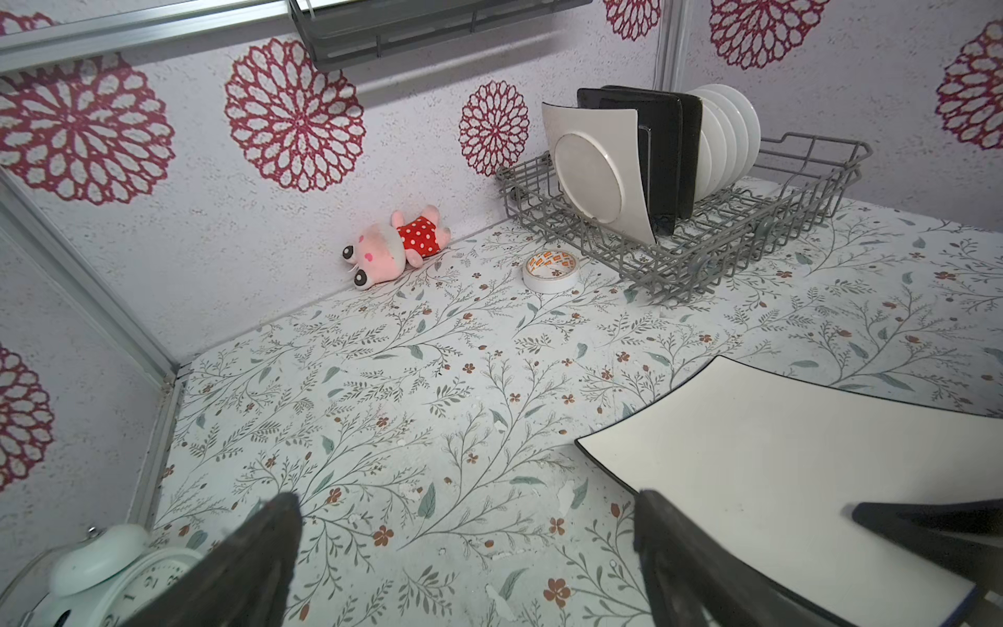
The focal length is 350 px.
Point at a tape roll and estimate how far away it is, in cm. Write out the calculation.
Pixel: (548, 268)
Edge pixels: (523, 271), (578, 271)
Span in the image = 578 - 523 = 55 px
Real span ≈ 8.8 cm
Depth = focal length · real span / span in the image = 350 · 8.8 / 55 = 56.0 cm
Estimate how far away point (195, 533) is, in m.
0.374
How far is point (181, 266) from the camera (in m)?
0.596
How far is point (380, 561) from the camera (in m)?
0.322
